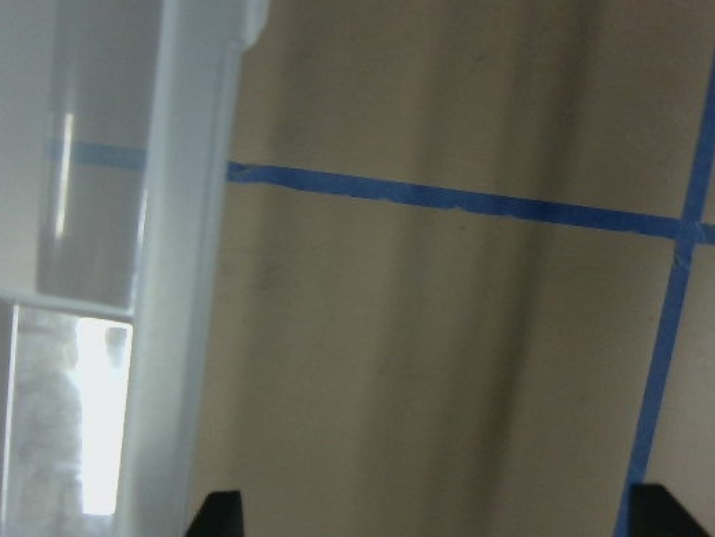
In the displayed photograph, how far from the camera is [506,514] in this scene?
0.334 meters

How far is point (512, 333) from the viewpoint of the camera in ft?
1.038

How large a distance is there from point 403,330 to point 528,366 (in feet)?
0.218

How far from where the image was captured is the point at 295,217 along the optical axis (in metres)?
0.307

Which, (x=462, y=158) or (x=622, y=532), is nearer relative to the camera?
(x=462, y=158)

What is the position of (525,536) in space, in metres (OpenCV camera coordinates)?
(0.090, 0.143, 0.336)

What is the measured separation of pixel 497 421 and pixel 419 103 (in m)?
0.164

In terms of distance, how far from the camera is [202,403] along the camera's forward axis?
1.059ft

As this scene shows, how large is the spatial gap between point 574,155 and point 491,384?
120mm

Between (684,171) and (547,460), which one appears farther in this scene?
(547,460)

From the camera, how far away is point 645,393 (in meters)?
0.321

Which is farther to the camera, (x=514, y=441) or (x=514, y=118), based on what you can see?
(x=514, y=441)

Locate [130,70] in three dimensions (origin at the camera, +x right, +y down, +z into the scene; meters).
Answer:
(-0.103, -0.090, 0.295)

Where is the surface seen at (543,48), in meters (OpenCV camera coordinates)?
(0.086, -0.102, 0.292)

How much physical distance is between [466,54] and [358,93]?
5.3 cm

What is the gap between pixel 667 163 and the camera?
0.986 ft

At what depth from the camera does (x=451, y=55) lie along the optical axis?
0.962ft

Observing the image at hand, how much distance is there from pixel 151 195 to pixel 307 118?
0.270 ft

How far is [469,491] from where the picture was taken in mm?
331

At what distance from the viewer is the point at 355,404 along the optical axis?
324 millimetres

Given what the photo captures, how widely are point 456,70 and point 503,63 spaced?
2.2cm
